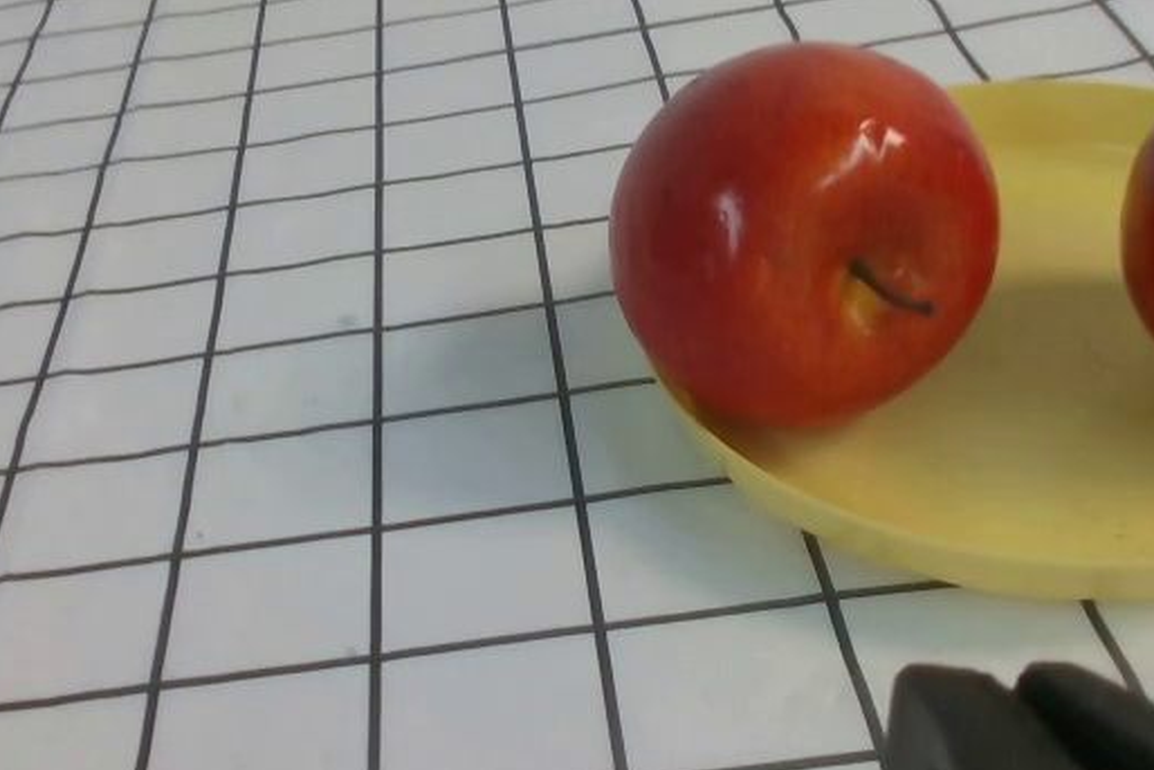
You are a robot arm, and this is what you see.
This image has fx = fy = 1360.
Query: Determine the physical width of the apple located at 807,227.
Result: Roughly 7.9 cm.
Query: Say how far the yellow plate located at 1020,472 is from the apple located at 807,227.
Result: Roughly 7.9 cm.
